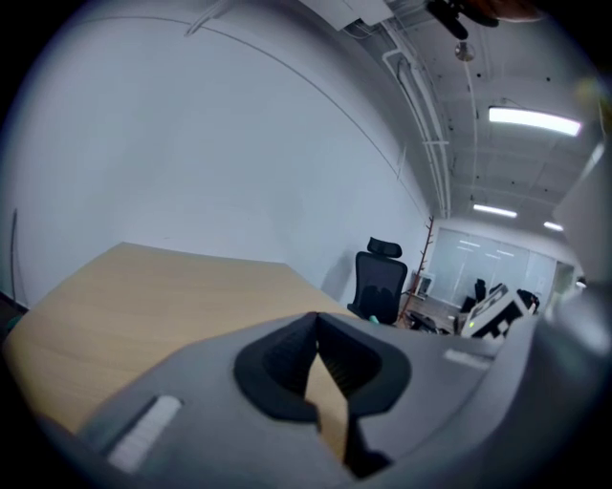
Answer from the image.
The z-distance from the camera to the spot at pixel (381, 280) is one hundred twelve centimetres.
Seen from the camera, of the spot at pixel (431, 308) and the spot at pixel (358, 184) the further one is the spot at pixel (431, 308).
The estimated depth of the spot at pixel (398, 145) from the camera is one hundred sixty-one centimetres.
